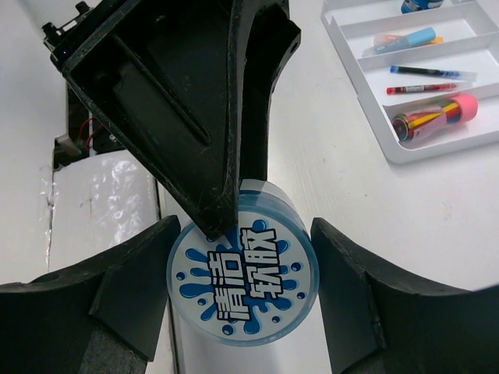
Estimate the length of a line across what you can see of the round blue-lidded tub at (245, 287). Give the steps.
Real size ≈ 6.5 cm
Edge pixels: (186, 320), (304, 226)
Apparent size = √((304 - 186)² + (320 - 226)²) = 151 px
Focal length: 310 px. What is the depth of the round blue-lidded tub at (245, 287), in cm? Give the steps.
Distance from the camera = focal length · real size / apparent size = 310 · 6.5 / 151 = 13.3 cm
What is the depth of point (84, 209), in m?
0.42
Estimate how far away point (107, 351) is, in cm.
7.8
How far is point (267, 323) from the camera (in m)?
0.13
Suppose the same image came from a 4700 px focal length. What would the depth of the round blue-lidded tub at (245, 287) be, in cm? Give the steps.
Distance from the camera = focal length · real size / apparent size = 4700 · 6.5 / 151 = 202.3 cm
